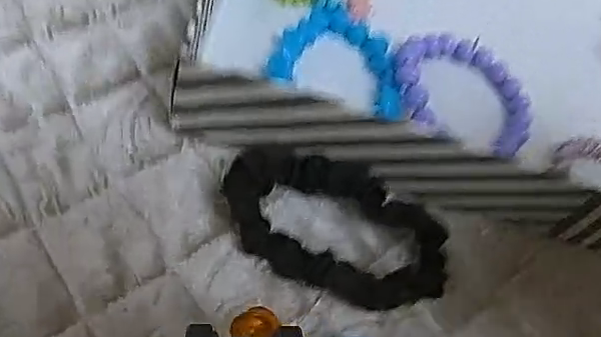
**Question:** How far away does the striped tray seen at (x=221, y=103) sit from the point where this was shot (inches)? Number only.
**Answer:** 7.6

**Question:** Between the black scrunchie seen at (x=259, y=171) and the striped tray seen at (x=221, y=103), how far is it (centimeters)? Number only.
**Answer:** 2.5

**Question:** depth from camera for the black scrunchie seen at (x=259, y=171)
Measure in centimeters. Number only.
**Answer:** 19.7

